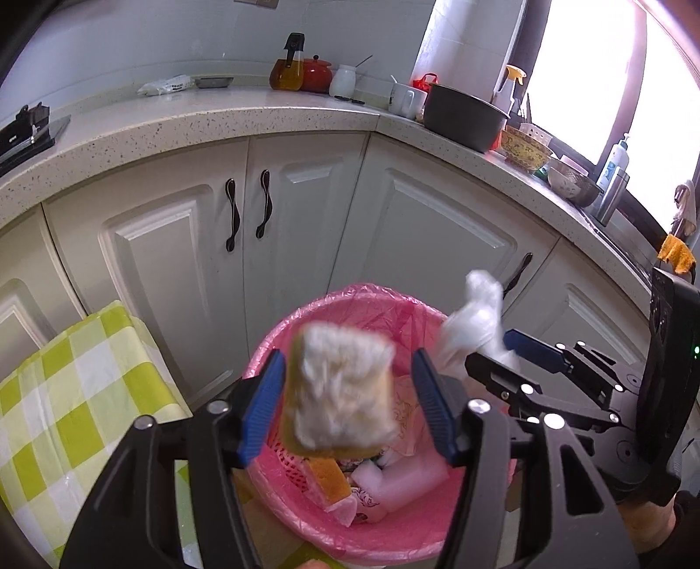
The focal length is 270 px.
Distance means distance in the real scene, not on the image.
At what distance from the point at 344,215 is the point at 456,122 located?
0.353 meters

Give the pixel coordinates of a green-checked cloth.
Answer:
(66, 394)

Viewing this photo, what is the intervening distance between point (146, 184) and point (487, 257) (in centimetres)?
58.5

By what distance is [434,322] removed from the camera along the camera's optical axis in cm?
27.1

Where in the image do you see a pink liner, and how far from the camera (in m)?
(350,302), 0.258 m

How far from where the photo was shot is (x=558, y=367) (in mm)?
147

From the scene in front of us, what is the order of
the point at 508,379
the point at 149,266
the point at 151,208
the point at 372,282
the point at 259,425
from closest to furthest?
the point at 259,425, the point at 508,379, the point at 151,208, the point at 149,266, the point at 372,282

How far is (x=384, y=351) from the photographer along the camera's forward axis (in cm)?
12.3

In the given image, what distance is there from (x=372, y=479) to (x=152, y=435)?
26.8 cm

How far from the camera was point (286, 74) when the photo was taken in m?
0.547

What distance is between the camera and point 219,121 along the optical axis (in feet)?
0.792

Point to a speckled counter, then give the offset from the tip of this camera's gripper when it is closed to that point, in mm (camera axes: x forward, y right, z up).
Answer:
(219,123), offset (112, -149, 224)

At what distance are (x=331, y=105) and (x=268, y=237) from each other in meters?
0.275

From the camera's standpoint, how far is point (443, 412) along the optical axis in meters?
0.077

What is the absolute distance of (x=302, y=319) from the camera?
22.9 cm

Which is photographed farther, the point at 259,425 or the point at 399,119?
the point at 399,119

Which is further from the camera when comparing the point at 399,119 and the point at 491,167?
the point at 399,119

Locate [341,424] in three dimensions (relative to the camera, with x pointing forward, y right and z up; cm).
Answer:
(10.3, -0.3, -5.7)

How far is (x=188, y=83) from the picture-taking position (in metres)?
0.469

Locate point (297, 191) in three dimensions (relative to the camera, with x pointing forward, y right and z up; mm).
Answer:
(482, -96, 182)
